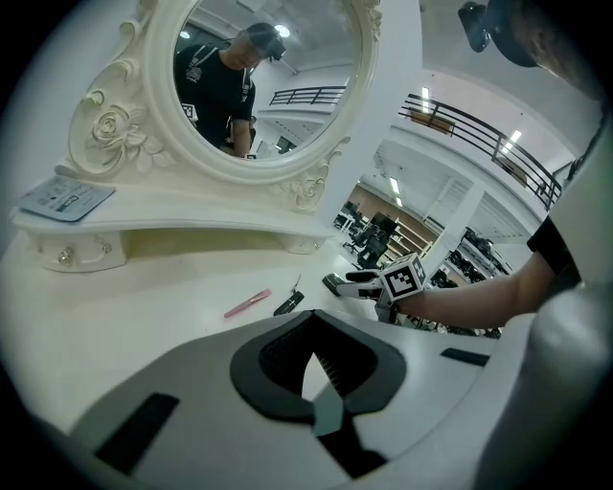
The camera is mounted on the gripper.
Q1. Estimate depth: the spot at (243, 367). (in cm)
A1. 4.5 cm

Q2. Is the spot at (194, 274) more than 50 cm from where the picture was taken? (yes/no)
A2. no

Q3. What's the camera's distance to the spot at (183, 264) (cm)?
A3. 21.2 cm

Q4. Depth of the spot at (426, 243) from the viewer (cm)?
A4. 373.8 cm

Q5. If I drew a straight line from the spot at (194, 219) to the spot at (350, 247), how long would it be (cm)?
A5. 408.8 cm

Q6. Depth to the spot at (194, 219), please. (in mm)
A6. 190 mm

